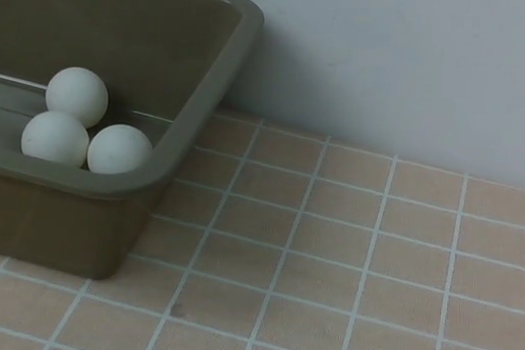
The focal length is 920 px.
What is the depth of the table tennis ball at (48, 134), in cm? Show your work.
Physical size ≈ 3.9 cm
Endpoints: (24, 128), (88, 144)
Size in pixels = √((88 - 24)² + (144 - 128)²) = 66 px
Distance from the camera = focal length · physical size / size in pixels = 920 · 3.9 / 66 = 54.4 cm
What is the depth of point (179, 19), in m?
0.59
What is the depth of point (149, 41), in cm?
60.5
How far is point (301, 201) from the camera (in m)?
0.58
